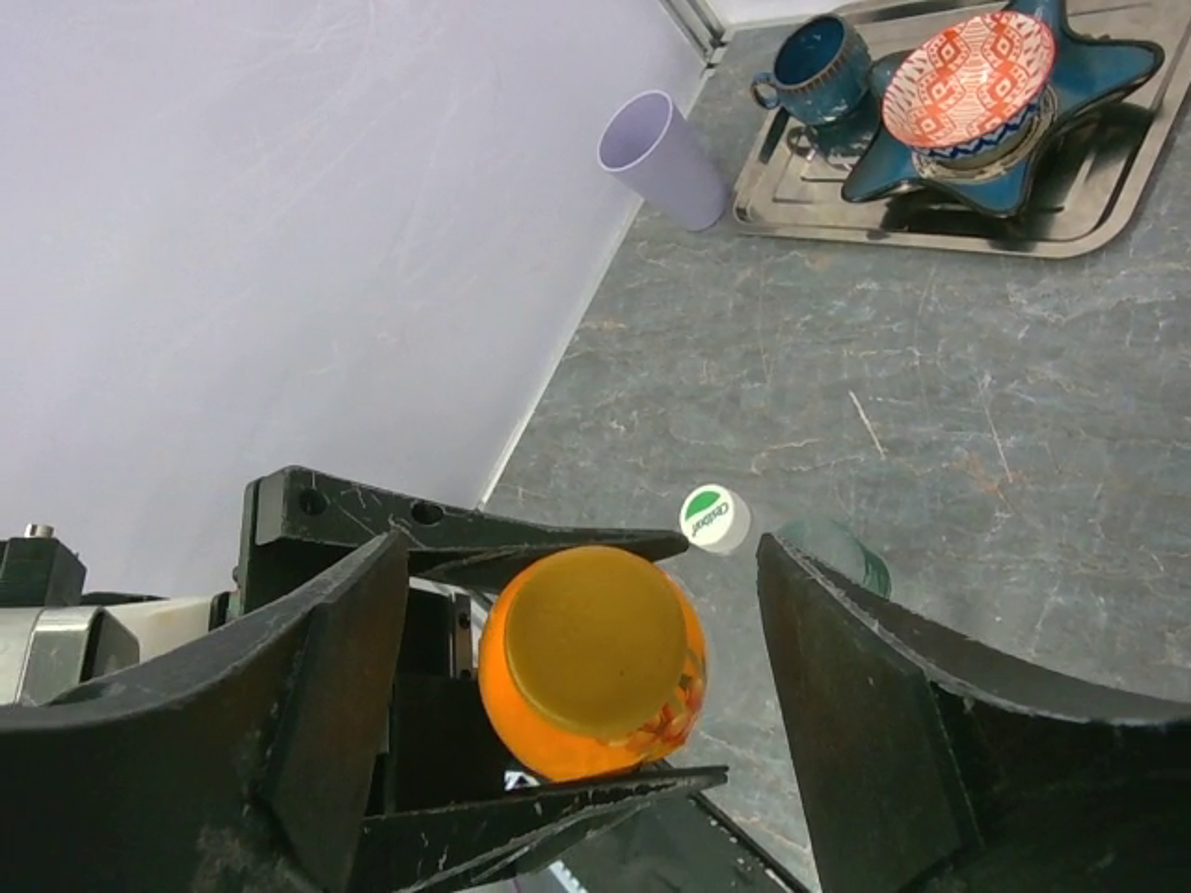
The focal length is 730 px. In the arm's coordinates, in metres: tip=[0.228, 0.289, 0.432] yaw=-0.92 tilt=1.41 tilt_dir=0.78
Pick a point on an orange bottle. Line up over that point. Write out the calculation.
Orange bottle: pixel (592, 650)
Spot straight below the gripper: (648, 577)
Offset right in the picture ~ -0.014 m
Offset up in the picture ~ -0.015 m
Picture right, in the arm's axes = (cos(yaw), sin(yaw)) = (cos(-0.92), sin(-0.92)) = (0.606, -0.796)
Picture up, in the arm's axes = (-sin(yaw), cos(yaw)) = (0.796, 0.606)
Move = offset right * picture right + offset up * picture up = -0.014 * (0.606, -0.796) + (-0.015) * (0.796, 0.606) = (-0.020, 0.002) m
Goal = tip + move = (0.228, 0.289) + (-0.020, 0.002) = (0.208, 0.291) m
Length of the move = sqrt((-0.020)**2 + 0.002**2) = 0.02010 m
Lined up before moving (within 0.02 m)? 0.02010 >= 0.02, so no
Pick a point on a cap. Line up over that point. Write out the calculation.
Cap: pixel (713, 519)
Spot straight below the gripper: (648, 577)
Offset right in the picture ~ -0.072 m, ignoring height (the point only appears right of the landing spot because of the viewpoint)
Offset up in the picture ~ 0.087 m
Picture right, in the arm's axes = (cos(yaw), sin(yaw)) = (cos(-0.92), sin(-0.92)) = (0.606, -0.796)
Picture up, in the arm's axes = (-sin(yaw), cos(yaw)) = (0.796, 0.606)
Move = offset right * picture right + offset up * picture up = -0.072 * (0.606, -0.796) + 0.087 * (0.796, 0.606) = (0.026, 0.110) m
Goal = tip + move = (0.228, 0.289) + (0.026, 0.110) = (0.254, 0.399) m
Length of the move = sqrt(0.026**2 + 0.110**2) = 0.113 m
Lined up before moving (within 0.02 m)? 0.113 >= 0.02, so no
